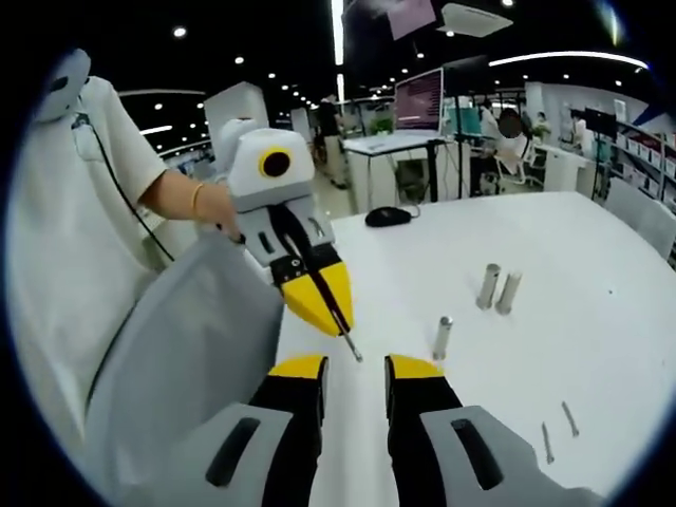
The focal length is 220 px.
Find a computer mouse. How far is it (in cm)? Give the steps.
Position in the image: (383, 217)
Edges: (365, 217), (411, 217)
Size in the image = 411 - 365 = 46 px
Actual size ≈ 10.8 cm
Depth = focal length × actual size / size in the image = 220 × 10.8 / 46 = 51.7 cm
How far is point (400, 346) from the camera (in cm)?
25.0
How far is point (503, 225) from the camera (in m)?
0.440
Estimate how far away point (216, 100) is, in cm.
300.5
